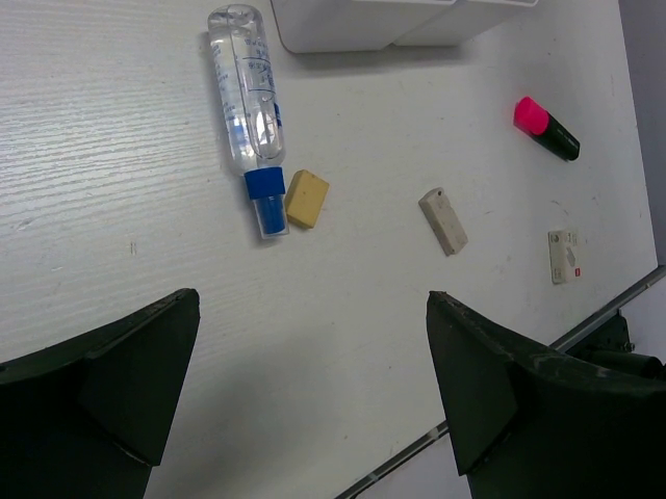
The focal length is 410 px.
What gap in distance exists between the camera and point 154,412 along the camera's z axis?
4.47 inches

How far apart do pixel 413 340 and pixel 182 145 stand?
0.22 metres

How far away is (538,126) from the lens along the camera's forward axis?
40.1cm

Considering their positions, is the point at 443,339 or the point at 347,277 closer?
the point at 443,339

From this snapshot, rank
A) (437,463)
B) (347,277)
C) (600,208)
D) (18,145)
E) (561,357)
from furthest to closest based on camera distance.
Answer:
(600,208), (437,463), (347,277), (18,145), (561,357)

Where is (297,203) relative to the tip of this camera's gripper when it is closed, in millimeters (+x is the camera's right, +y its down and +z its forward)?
(-12, -49, 110)

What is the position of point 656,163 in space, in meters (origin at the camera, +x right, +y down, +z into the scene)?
(0.461, -0.125, 0.563)

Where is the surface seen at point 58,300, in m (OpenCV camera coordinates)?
(-0.133, 0.024, 0.201)

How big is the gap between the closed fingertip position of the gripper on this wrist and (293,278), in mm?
122

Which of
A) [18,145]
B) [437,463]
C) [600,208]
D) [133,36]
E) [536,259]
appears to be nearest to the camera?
[18,145]

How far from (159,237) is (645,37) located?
2.214 feet

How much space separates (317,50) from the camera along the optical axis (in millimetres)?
277

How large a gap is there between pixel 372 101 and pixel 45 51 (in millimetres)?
206

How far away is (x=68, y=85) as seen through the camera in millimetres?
205

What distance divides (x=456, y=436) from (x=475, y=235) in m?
0.28

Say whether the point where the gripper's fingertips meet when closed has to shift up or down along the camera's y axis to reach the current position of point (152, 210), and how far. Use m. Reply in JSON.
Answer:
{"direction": "up", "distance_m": 0.040}

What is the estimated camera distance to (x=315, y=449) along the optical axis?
0.907 ft

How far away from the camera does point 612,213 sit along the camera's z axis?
507 millimetres

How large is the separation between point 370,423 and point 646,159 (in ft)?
1.80

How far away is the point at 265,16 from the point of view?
26.4 cm

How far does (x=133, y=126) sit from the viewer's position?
221mm

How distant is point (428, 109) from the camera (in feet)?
1.11

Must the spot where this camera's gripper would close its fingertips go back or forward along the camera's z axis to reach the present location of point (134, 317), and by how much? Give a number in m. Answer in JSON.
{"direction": "back", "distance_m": 0.037}

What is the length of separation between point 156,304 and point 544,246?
0.41m

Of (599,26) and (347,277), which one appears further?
(599,26)

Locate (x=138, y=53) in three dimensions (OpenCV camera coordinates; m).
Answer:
(-0.103, -0.110, 0.223)
